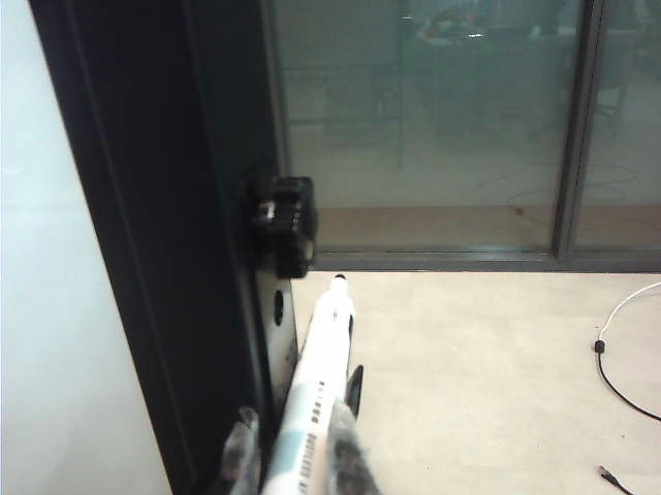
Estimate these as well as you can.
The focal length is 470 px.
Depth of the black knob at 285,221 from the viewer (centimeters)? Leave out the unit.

9.2

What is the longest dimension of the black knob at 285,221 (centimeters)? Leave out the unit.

2.1

